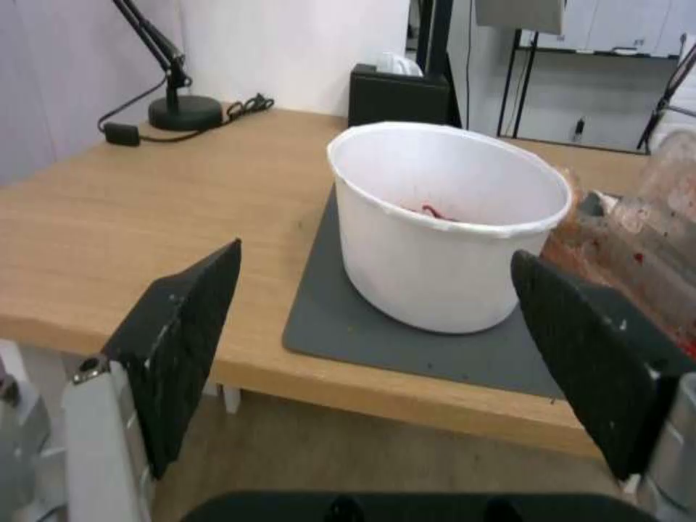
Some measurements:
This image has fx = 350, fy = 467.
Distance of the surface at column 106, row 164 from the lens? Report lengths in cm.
It's 55.7 cm away.
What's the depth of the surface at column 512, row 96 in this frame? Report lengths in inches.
115.0 in or so.
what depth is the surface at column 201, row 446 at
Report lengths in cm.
I'd estimate 113.2 cm.
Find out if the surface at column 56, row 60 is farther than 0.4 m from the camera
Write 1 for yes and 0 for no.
1
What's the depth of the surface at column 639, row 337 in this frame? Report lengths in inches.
Estimated at 3.1 in.
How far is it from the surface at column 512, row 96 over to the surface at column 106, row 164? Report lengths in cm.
308.5 cm or so.
